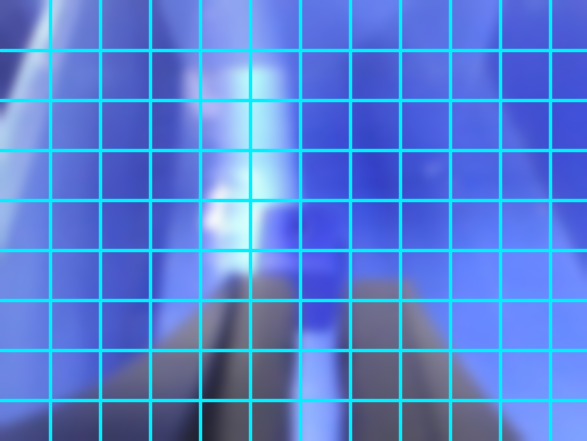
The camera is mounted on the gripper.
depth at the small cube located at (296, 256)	33.0 cm
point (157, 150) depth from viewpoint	48.1 cm
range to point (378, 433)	7.2 cm
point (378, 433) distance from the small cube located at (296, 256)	25.9 cm
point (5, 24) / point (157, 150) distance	14.8 cm
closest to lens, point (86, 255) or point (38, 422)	point (38, 422)
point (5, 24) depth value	36.5 cm
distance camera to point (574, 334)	37.8 cm
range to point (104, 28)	36.9 cm
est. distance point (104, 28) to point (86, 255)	14.8 cm
